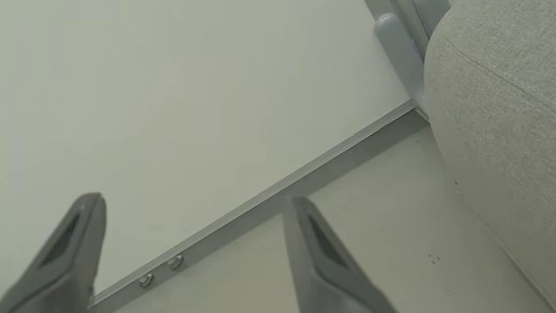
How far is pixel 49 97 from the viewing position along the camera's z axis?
65.2 centimetres

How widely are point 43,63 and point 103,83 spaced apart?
9.7 centimetres

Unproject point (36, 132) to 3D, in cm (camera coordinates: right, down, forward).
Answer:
(-39.4, -4.2, 67.4)

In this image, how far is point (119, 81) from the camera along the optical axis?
2.185ft

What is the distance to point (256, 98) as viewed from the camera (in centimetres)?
73.1

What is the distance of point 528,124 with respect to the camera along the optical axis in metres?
0.318

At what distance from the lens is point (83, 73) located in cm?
64.7

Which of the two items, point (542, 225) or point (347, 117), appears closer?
point (542, 225)

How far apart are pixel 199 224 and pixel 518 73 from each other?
2.022 ft

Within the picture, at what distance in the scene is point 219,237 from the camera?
927mm

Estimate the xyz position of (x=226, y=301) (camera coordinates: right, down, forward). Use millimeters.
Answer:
(-90, 260, 788)

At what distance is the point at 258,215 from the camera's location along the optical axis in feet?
2.944

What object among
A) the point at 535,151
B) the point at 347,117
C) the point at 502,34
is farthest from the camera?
the point at 347,117

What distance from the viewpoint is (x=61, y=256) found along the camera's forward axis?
0.276ft

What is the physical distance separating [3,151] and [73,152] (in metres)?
0.120

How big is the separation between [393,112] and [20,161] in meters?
0.636

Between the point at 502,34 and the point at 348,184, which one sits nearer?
the point at 502,34

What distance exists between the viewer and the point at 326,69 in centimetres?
73.1

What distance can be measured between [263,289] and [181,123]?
0.313m

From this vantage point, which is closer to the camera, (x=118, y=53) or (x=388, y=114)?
(x=118, y=53)

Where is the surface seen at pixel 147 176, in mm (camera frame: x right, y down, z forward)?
(-228, 35, 761)

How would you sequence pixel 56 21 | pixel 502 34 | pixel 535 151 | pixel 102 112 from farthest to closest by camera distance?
pixel 102 112, pixel 56 21, pixel 502 34, pixel 535 151

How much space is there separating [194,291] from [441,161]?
0.489 meters
